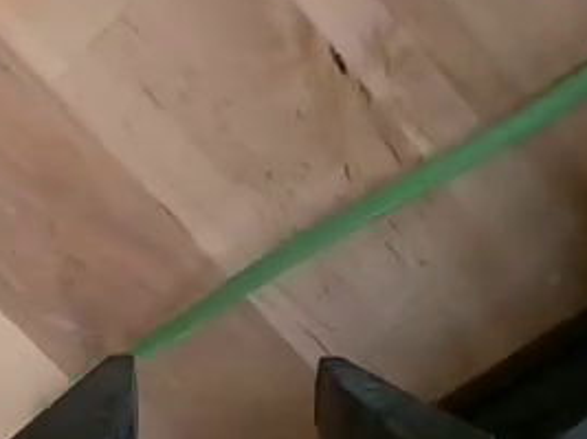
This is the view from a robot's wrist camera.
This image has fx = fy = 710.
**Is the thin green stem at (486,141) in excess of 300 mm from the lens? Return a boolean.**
False

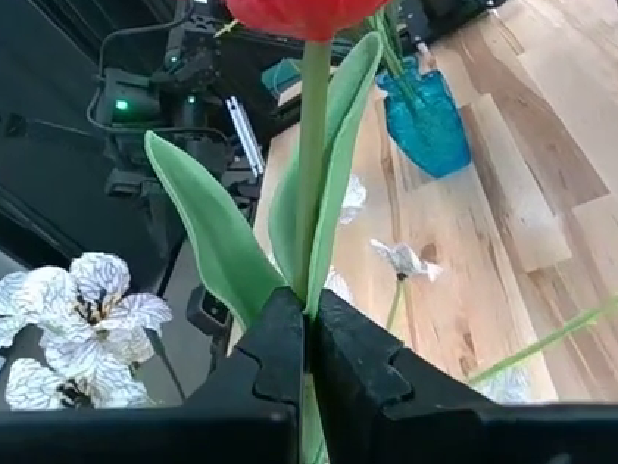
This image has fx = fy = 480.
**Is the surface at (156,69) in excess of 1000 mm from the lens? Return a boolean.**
False

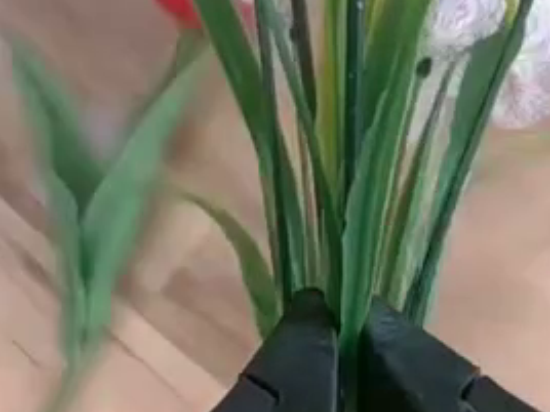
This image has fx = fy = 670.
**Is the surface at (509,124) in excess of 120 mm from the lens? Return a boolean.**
True

